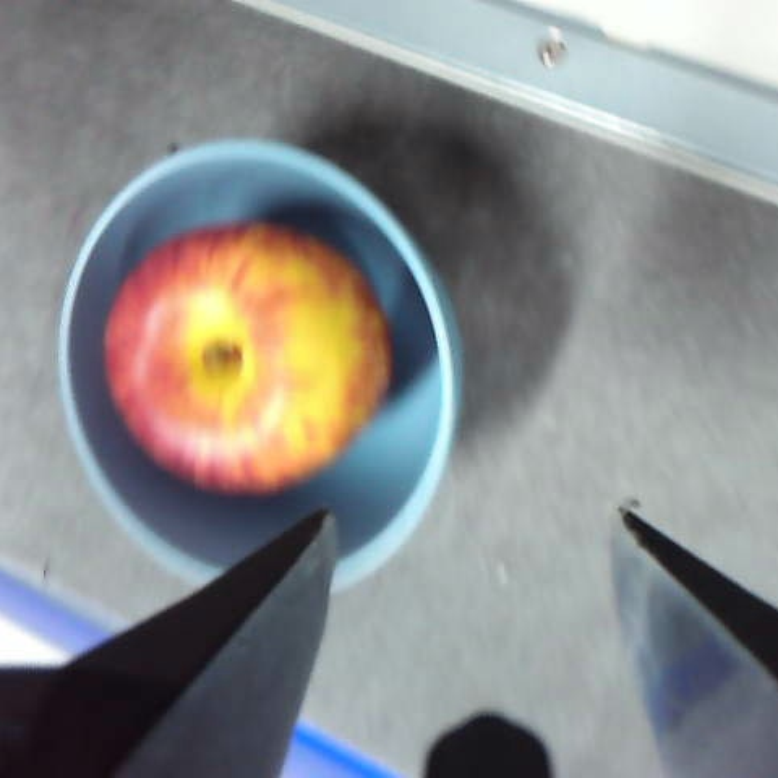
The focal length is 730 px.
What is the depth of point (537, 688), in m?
0.250
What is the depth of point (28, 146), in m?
0.272
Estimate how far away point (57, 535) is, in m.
0.297
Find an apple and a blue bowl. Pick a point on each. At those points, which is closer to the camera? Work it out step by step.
Apple: pixel (250, 352), depth: about 18.8 cm
Blue bowl: pixel (376, 490), depth: about 22.5 cm
Compare the depths: 18.8 < 22.5
Closer to the camera: apple
